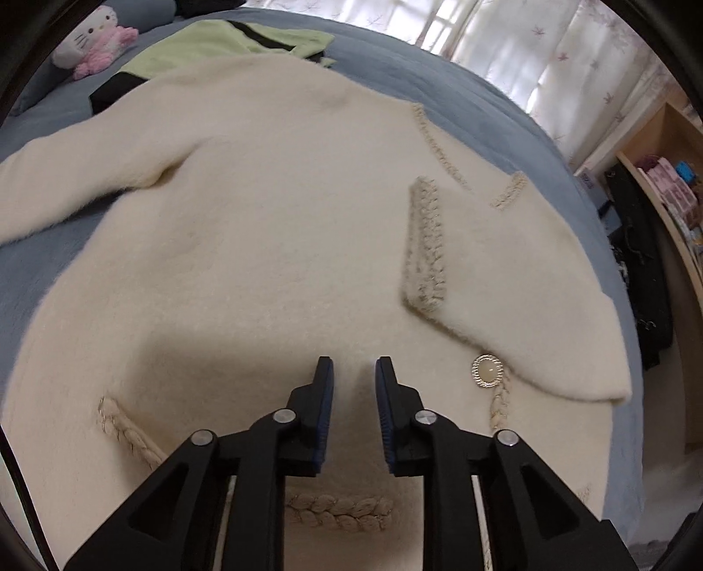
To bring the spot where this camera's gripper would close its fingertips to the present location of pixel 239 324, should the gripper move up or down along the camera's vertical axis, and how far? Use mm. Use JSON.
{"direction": "up", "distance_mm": 22}

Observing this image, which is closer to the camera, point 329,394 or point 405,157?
point 329,394

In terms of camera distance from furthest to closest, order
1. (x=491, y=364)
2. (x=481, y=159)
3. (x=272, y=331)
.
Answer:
1. (x=481, y=159)
2. (x=491, y=364)
3. (x=272, y=331)

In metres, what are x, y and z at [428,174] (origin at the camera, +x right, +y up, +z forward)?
(0.075, 0.118, 0.231)

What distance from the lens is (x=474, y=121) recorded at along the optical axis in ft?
1.287

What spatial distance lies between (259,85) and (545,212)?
0.401 m

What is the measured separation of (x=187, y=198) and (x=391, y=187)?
150 mm

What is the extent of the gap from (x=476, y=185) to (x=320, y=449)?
0.296 m

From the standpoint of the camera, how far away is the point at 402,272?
0.165 meters

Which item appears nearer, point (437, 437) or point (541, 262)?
point (437, 437)

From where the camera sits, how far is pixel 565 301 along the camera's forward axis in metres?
0.229

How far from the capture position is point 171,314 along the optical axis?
0.108 meters

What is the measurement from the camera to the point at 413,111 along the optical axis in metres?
0.282

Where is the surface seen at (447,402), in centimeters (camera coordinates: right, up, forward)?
(5.4, -5.8, 13.5)

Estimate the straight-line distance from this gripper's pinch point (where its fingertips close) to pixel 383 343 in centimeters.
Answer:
2.3

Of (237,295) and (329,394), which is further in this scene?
(237,295)

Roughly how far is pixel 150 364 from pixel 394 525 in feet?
0.448

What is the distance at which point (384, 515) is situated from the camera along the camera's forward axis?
94 millimetres

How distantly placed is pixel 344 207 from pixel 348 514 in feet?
0.578

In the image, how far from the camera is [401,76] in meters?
0.381

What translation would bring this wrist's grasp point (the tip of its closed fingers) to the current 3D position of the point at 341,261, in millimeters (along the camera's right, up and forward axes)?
(-5, 56, 23)

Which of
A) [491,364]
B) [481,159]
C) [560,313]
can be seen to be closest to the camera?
[491,364]

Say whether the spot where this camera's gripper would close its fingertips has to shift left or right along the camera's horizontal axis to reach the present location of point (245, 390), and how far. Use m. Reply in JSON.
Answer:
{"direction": "left", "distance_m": 0.045}

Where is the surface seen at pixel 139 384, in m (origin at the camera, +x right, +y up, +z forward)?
(-0.094, -0.039, 0.089)

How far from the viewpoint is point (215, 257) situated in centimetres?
12.9

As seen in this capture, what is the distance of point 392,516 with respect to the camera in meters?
0.096

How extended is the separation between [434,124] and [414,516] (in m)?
0.425
